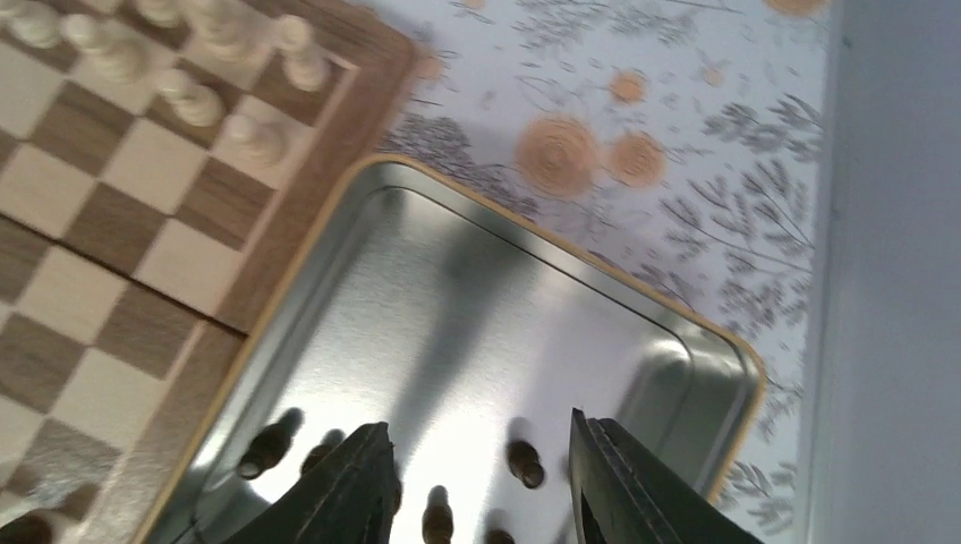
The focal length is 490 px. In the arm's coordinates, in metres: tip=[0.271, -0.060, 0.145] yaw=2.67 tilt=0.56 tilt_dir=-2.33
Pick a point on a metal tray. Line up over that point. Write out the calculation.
Metal tray: pixel (451, 328)
Where the gripper would land: (446, 375)
Error right in the image ≈ 0.002 m
Error up in the image ≈ 0.022 m
Image right, in the arm's axes = (cos(yaw), sin(yaw)) = (cos(2.67), sin(2.67)) = (-0.891, 0.454)
Image up, in the arm's axes = (-sin(yaw), cos(yaw)) = (-0.454, -0.891)
Move = error right × image right + error up × image up = 0.002 × (-0.891, 0.454) + 0.022 × (-0.454, -0.891) = (-0.012, -0.019) m
Goal = tip + move = (0.271, -0.060) + (-0.012, -0.019) = (0.259, -0.079) m
Distance to move = √((-0.012)² + (-0.019)²) = 0.022 m
Lined up already (within 0.02 m)? 0.022 ≥ 0.02, so no
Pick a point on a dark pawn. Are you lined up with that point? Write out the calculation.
Dark pawn: pixel (521, 453)
Where the gripper would land: (446, 375)
Error right in the image ≈ 0.033 m
Error up in the image ≈ -0.035 m
Image right, in the arm's axes = (cos(yaw), sin(yaw)) = (cos(2.67), sin(2.67)) = (-0.891, 0.454)
Image up, in the arm's axes = (-sin(yaw), cos(yaw)) = (-0.454, -0.891)
Move = error right × image right + error up × image up = 0.033 × (-0.891, 0.454) + (-0.035) × (-0.454, -0.891) = (-0.014, 0.046) m
Goal = tip + move = (0.271, -0.060) + (-0.014, 0.046) = (0.257, -0.014) m
Distance to move = √((-0.014)² + 0.046²) = 0.048 m
Lined up (within 0.02 m)? 0.048 ≥ 0.02, so no
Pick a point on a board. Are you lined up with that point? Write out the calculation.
Board: pixel (154, 227)
Where the gripper would land: (446, 375)
Error right in the image ≈ -0.119 m
Error up in the image ≈ 0.063 m
Image right, in the arm's axes = (cos(yaw), sin(yaw)) = (cos(2.67), sin(2.67)) = (-0.891, 0.454)
Image up, in the arm's axes = (-sin(yaw), cos(yaw)) = (-0.454, -0.891)
Move = error right × image right + error up × image up = -0.119 × (-0.891, 0.454) + 0.063 × (-0.454, -0.891) = (0.077, -0.110) m
Goal = tip + move = (0.271, -0.060) + (0.077, -0.110) = (0.348, -0.170) m
Distance to move = √(0.077² + (-0.110)²) = 0.134 m
Lined up (within 0.02 m)? 0.134 ≥ 0.02, so no
